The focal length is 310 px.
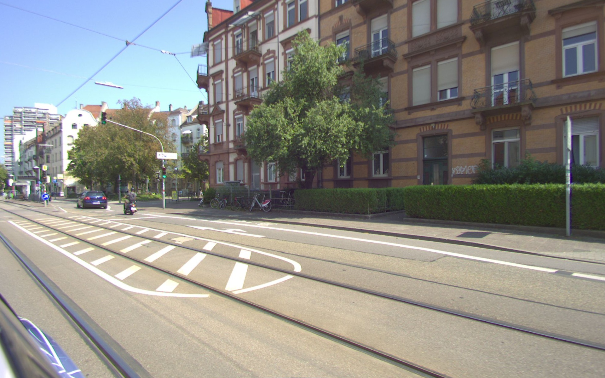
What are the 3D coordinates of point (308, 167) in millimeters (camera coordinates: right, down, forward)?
(543, -985, 15270)

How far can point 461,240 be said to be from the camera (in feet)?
27.6

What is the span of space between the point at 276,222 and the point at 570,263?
31.8ft

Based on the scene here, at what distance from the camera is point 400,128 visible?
675 inches

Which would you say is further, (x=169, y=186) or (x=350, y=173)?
(x=169, y=186)

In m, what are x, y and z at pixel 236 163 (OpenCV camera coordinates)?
(-5.44, -2.06, 27.83)

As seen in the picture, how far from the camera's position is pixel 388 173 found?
1776 cm

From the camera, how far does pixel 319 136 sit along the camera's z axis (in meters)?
13.6

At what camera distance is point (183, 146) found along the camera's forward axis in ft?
232

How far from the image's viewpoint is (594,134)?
12.2m

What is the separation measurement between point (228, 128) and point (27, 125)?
13.9 meters

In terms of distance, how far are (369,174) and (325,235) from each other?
30.6 feet

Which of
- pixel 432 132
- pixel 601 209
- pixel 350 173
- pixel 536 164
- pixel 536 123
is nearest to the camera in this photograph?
pixel 601 209

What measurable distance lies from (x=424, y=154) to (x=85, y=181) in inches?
2609

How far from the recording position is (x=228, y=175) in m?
28.3

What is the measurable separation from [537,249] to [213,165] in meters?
26.6

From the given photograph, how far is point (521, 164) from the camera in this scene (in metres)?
13.8

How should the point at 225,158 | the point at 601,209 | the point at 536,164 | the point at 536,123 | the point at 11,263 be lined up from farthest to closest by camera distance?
the point at 225,158 > the point at 536,123 > the point at 536,164 > the point at 601,209 > the point at 11,263

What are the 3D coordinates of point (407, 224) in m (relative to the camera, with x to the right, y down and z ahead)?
(4.02, 1.30, 11.53)

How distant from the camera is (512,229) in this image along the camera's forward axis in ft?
30.2

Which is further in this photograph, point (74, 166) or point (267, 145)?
point (74, 166)

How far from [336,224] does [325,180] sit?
8658 millimetres

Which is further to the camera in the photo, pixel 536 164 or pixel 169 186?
pixel 169 186
